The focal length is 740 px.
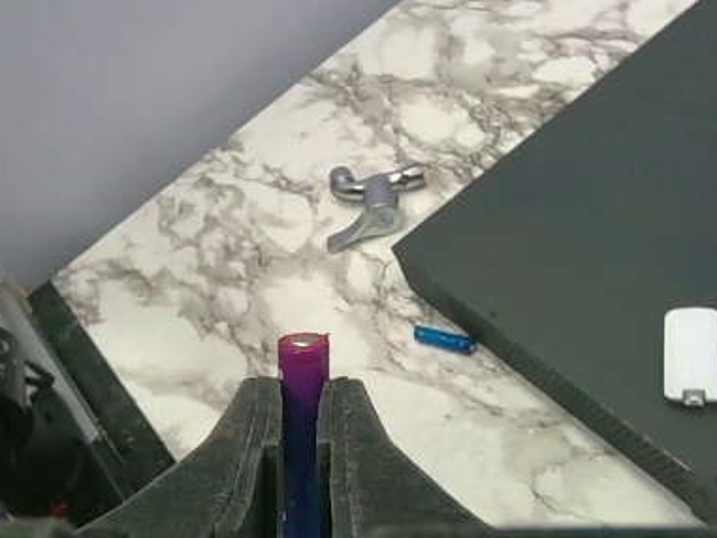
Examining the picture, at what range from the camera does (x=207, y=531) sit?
7.3 cm

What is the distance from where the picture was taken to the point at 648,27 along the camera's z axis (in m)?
0.649

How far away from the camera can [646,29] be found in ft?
2.126

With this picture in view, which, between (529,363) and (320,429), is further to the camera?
(529,363)

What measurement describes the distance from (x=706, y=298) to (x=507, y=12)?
0.444 meters

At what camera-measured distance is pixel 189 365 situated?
1.875 ft

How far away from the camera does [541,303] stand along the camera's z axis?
43.5cm

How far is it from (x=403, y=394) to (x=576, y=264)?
0.136m

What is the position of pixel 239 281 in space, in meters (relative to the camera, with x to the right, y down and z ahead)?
(-0.100, 0.011, 0.619)

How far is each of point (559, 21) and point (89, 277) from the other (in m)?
0.507

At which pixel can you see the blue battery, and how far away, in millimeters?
[443, 339], 489 millimeters

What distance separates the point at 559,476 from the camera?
40.6cm

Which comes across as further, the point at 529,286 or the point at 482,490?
the point at 529,286

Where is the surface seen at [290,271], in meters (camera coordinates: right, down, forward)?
(-0.056, 0.003, 0.603)

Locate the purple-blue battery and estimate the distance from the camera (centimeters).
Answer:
(302, 429), 14.0 centimeters

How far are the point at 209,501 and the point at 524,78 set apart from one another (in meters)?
0.636

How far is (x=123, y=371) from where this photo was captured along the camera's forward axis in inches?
23.40

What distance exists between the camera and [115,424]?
559 millimetres

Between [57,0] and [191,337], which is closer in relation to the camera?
[191,337]
